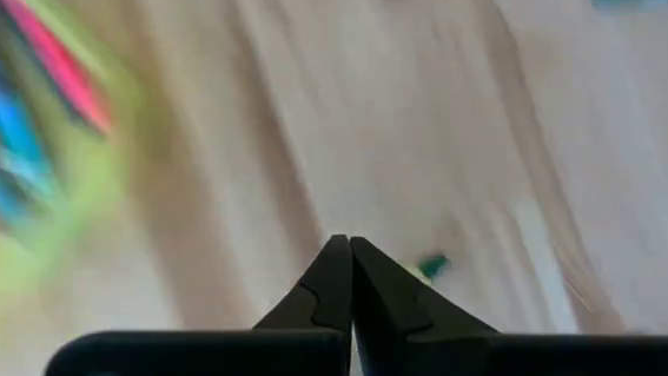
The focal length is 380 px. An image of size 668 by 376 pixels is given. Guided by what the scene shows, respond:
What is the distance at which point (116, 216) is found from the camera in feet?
0.61

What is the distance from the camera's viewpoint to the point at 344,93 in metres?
0.16

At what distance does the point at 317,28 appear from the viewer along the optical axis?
15.9 cm

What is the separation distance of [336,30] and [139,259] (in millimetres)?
143

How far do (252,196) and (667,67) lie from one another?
0.16 metres

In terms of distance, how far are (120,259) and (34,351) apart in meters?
0.08

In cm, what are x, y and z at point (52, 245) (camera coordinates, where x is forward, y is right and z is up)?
(19.5, -15.0, -3.1)

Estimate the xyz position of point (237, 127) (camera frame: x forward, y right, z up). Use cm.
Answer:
(17.0, -4.3, 2.7)

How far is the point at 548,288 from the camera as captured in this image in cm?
15.1

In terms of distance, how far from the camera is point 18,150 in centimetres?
19.4

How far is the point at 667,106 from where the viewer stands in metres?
0.14

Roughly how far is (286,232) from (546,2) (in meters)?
0.14

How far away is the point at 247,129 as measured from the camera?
16.9cm

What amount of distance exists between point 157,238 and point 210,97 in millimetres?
73

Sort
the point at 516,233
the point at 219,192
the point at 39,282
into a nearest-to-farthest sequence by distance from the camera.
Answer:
the point at 516,233, the point at 219,192, the point at 39,282

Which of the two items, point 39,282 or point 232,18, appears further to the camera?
point 39,282

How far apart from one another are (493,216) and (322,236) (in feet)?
0.23

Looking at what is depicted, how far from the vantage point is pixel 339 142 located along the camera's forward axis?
161 mm

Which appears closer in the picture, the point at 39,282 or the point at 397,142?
the point at 397,142

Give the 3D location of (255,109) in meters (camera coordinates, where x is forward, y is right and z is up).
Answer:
(0.167, -0.035, 0.035)

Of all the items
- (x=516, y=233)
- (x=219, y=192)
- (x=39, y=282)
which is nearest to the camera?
(x=516, y=233)

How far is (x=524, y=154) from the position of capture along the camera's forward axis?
0.486 feet

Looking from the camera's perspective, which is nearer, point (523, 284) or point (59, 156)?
point (523, 284)
